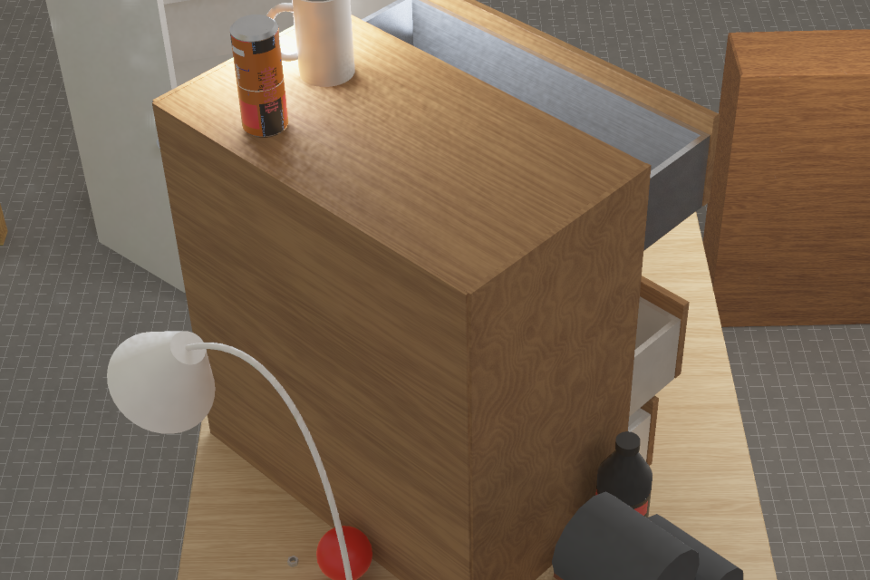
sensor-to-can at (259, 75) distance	165 centimetres
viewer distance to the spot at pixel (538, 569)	192 centimetres
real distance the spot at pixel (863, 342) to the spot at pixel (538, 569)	149 centimetres
